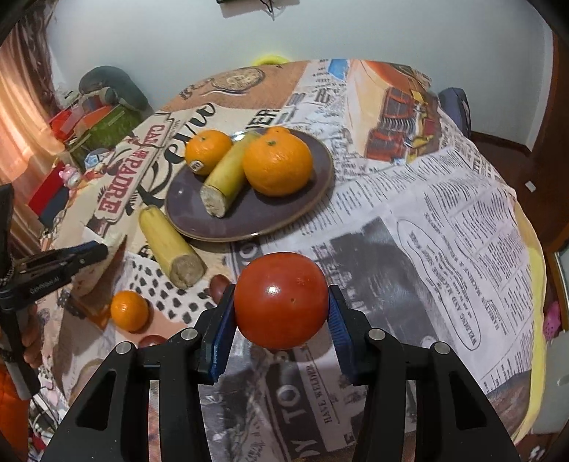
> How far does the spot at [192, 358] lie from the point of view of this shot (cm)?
6.7 cm
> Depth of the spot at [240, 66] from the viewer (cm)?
104.0 cm
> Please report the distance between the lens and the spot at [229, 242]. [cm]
20.5 cm
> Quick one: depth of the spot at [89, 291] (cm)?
18.4 cm
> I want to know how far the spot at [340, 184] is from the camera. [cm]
22.8 cm
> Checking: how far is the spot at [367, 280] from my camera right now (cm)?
16.3 cm
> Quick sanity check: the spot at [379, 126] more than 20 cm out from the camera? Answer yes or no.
yes
